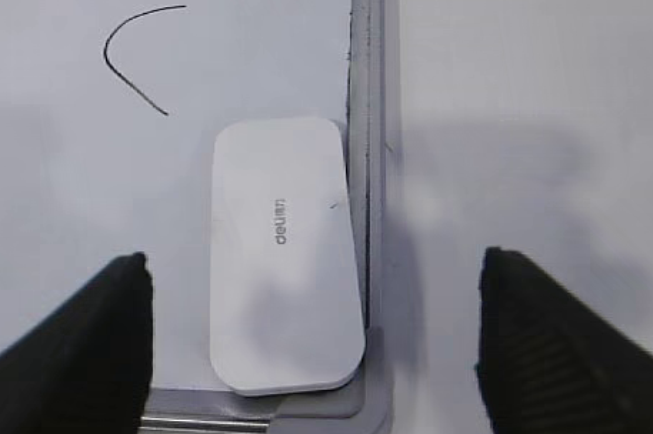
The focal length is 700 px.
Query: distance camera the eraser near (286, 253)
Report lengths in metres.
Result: 0.301 metres
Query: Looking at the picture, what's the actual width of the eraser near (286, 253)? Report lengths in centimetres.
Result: 6.2 centimetres
